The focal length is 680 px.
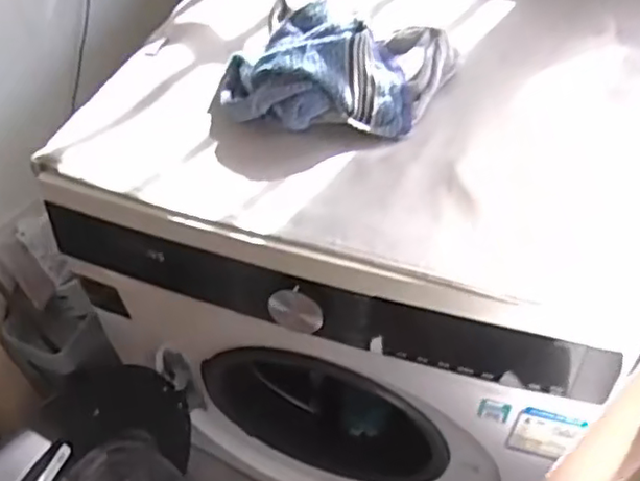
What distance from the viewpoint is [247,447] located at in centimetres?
106.1

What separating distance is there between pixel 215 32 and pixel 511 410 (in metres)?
0.54

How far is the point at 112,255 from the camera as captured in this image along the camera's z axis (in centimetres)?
71.7

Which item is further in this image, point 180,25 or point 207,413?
point 207,413

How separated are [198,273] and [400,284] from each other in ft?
0.70

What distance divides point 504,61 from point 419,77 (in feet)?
0.41

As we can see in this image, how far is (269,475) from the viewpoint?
1096 millimetres

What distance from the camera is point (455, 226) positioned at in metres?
0.62

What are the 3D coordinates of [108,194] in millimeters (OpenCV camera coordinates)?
(-205, -45, 661)

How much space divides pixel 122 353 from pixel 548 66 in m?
0.66

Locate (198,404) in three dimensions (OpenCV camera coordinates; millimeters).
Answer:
(-173, 234, 970)

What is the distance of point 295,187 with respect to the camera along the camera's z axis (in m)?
0.65

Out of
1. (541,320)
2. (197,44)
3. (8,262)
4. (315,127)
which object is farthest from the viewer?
(8,262)

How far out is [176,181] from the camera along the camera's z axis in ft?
2.19

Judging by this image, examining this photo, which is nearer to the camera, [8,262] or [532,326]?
[532,326]

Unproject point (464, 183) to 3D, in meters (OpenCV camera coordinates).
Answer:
(0.140, -0.056, 0.654)

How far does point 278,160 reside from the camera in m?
0.68

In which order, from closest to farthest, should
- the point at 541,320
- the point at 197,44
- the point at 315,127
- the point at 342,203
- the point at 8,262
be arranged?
1. the point at 541,320
2. the point at 342,203
3. the point at 315,127
4. the point at 197,44
5. the point at 8,262

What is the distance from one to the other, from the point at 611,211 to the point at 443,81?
0.730ft

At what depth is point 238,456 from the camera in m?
1.08

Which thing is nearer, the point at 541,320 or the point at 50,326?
the point at 541,320

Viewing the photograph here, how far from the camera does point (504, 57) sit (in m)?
0.77

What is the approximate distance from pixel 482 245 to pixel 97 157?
15.33 inches
